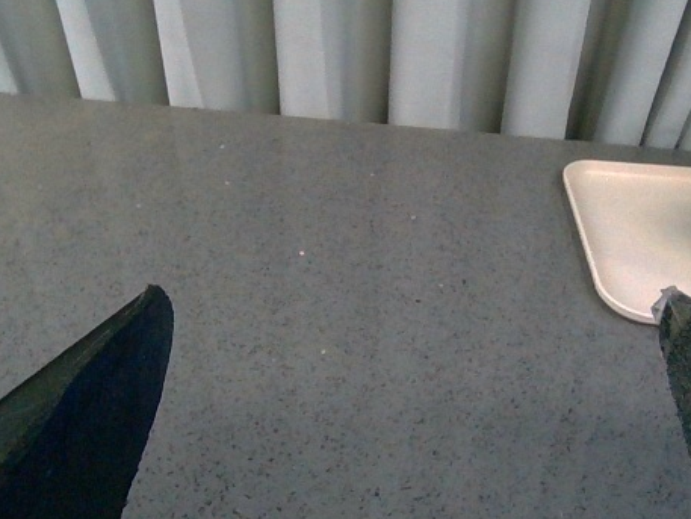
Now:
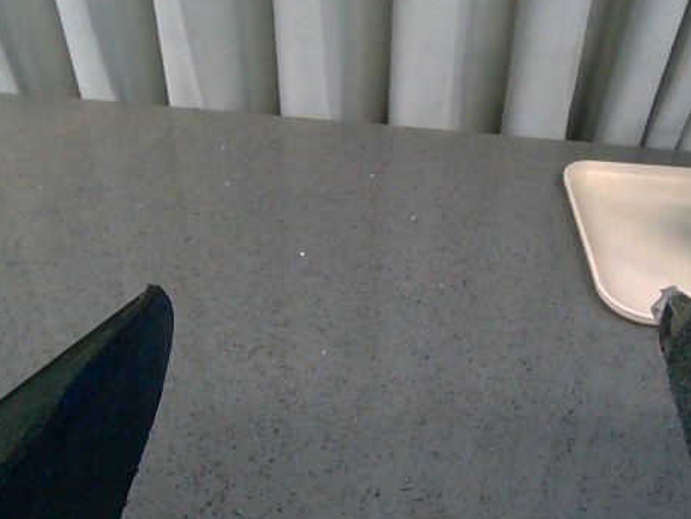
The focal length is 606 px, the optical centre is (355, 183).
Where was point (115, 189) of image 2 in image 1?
[115, 189]
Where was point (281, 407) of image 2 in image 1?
[281, 407]
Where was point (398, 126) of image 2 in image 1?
[397, 125]
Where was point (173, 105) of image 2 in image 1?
[172, 104]
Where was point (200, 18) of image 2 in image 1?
[200, 18]
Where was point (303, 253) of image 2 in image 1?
[302, 252]
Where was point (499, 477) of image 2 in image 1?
[498, 476]
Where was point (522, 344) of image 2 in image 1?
[521, 343]
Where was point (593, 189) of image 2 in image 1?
[593, 188]
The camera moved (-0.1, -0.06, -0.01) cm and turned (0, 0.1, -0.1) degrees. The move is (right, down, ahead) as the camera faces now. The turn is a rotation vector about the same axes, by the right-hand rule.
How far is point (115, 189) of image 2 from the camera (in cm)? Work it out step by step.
In image 1: (115, 189)
Lens distortion: small
Corrected for the turn = (115, 189) rotated by (0, -0.1, 0.1) degrees = (114, 189)
Shift in x = 114 - 115 = -1 px, too small to triangulate
Depth: about 57.2 cm
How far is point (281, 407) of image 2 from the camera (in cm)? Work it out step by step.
In image 1: (281, 407)
Lens distortion: small
Corrected for the turn = (281, 407) rotated by (0, -0.1, 0.1) degrees = (280, 407)
Shift in x = 280 - 281 = -1 px, too small to triangulate
Depth: about 36.3 cm
